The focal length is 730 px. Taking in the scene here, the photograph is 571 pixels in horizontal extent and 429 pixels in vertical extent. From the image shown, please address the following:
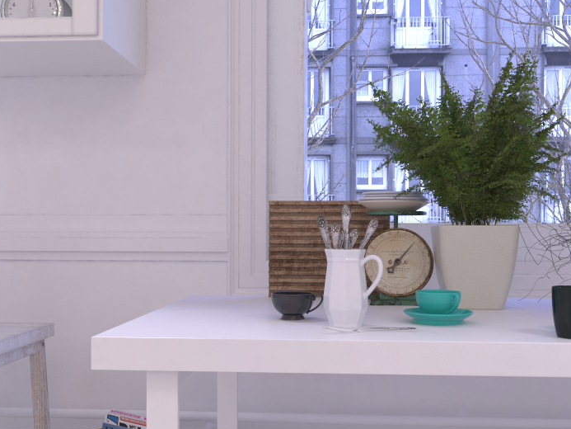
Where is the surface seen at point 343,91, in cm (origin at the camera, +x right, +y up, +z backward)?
(43, 91, -545)

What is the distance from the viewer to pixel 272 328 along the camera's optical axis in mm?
1198

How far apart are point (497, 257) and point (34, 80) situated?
4.73ft

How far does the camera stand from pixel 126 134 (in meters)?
2.14

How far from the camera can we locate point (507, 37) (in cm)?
536

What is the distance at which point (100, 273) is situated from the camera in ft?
7.02

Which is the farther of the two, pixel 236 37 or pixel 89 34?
pixel 236 37

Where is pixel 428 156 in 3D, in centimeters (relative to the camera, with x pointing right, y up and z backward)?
(29, 12, -149)

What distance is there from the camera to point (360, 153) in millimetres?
5422

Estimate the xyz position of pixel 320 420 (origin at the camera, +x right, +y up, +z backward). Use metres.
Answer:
(0.10, -0.57, -2.01)

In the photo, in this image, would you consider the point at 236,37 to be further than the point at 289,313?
Yes

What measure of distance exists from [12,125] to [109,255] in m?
0.48

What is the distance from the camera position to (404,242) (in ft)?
5.35

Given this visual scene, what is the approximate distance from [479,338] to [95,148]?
55.5 inches

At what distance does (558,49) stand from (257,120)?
12.9 ft

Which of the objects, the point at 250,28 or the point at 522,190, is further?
the point at 250,28

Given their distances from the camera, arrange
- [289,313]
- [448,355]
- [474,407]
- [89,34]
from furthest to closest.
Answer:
[474,407]
[89,34]
[289,313]
[448,355]

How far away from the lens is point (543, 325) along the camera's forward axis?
1.25 meters

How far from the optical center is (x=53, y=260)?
7.06ft

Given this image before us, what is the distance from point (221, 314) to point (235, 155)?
2.60 ft

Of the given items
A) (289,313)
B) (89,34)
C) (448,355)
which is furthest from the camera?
(89,34)

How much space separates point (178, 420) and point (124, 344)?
5.9 inches

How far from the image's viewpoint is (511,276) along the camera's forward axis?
4.87 feet
